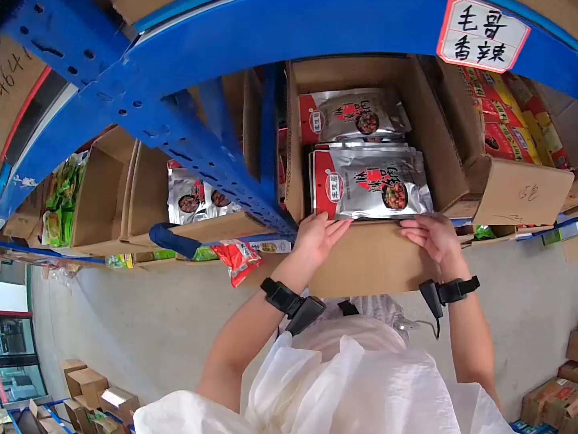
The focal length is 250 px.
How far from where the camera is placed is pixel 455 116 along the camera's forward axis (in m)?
0.34

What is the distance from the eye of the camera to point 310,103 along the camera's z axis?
1.876 ft

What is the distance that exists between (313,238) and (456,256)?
244mm

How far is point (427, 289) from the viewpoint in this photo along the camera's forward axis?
1.201 ft

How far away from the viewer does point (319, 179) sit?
49.4 centimetres

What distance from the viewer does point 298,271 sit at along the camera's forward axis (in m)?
0.36

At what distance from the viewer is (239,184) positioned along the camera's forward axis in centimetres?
33.4

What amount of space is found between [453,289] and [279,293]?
281 mm

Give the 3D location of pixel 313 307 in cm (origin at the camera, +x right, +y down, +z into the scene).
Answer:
(3.6, 13.5, 35.0)

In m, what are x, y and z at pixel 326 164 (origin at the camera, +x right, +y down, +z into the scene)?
(0.078, -0.113, 0.508)

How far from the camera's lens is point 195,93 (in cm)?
18.3

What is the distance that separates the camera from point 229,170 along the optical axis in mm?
287

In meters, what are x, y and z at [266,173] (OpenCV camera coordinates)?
(-0.047, -0.090, 0.501)

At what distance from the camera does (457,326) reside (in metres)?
0.30
